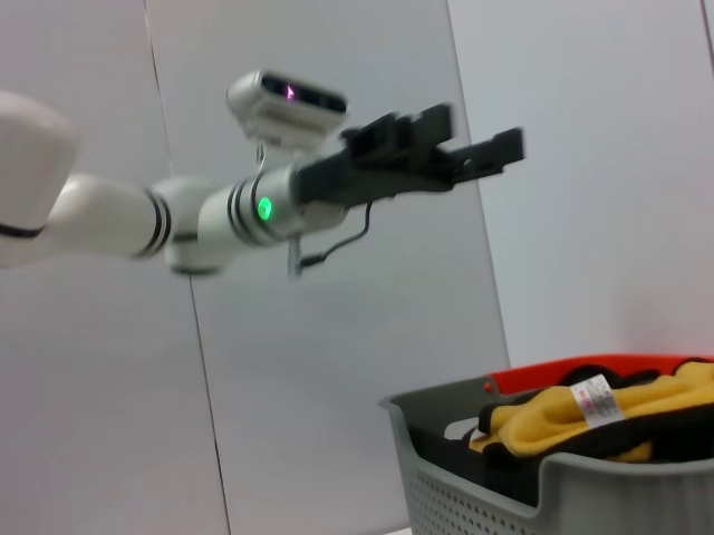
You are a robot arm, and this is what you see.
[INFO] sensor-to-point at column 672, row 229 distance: 61.4 centimetres.
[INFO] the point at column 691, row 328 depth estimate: 60.7 centimetres.
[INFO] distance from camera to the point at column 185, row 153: 79.0 centimetres.
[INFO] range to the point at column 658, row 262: 63.4 centimetres.
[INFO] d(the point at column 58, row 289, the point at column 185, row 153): 20.6 centimetres.
